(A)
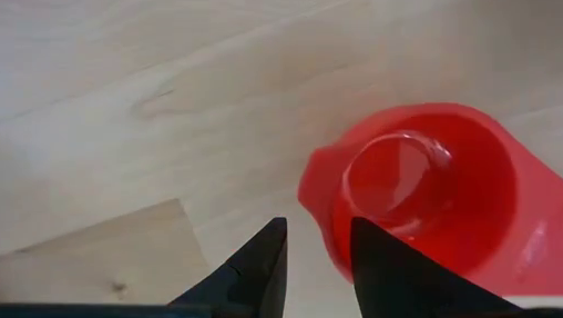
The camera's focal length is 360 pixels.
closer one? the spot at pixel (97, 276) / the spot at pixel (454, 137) The spot at pixel (454, 137)
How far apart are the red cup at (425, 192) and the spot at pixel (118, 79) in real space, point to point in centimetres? Roughly 12.0 centimeters
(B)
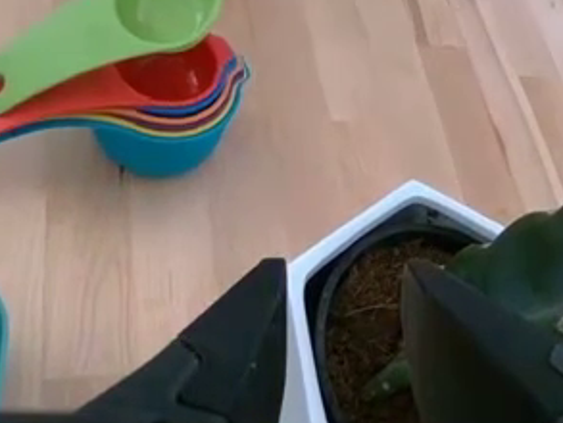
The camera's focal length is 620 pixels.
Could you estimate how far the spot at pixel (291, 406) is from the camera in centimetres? Roughly 21.5 centimeters
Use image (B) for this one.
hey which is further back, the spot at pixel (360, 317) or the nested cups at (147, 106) The nested cups at (147, 106)
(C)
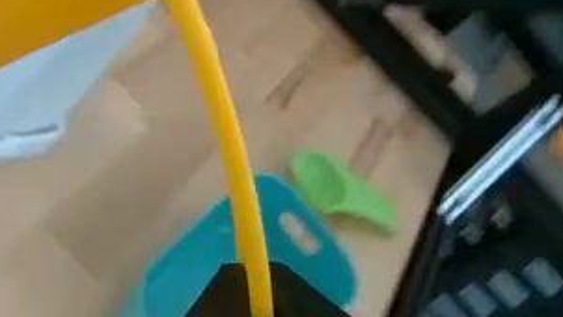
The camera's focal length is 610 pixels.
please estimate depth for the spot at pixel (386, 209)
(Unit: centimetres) Roughly 57.2 centimeters
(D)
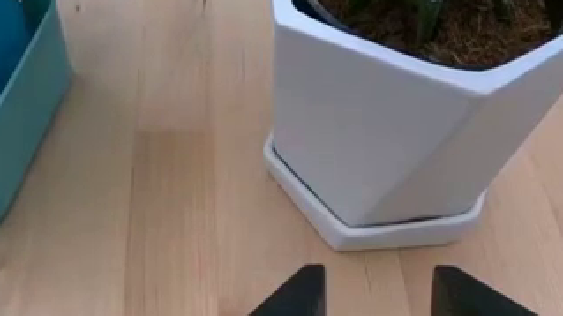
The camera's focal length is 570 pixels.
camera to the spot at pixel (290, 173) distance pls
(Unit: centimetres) Roughly 30.1 centimeters
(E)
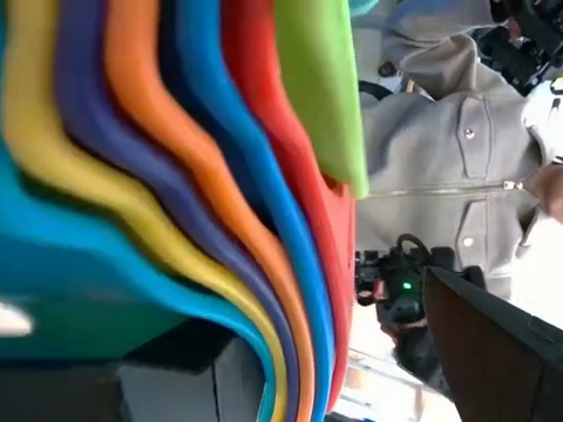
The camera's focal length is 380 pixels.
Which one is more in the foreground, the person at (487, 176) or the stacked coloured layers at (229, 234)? The stacked coloured layers
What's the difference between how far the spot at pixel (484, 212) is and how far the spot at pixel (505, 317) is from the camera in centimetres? Roughly 53.2 centimeters
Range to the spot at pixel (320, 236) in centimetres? Roughly 8.4 centimeters
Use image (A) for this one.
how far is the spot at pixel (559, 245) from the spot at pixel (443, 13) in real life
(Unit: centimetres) Roughly 9.5 centimeters
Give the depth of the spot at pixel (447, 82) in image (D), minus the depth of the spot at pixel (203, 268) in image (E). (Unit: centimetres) 10.9 centimeters
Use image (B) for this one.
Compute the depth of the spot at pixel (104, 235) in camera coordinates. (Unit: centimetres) Roughly 35.3 centimeters
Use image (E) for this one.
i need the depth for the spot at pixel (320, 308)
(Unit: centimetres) Roughly 8.8 centimeters
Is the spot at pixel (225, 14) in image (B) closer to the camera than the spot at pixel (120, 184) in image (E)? No
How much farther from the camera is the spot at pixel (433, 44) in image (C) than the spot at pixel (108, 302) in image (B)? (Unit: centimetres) 49.6 centimeters
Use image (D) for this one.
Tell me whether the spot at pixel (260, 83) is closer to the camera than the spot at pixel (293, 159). No
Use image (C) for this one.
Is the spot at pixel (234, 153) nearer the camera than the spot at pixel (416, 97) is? Yes
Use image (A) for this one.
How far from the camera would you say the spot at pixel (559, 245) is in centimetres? Roughly 13.0 centimeters
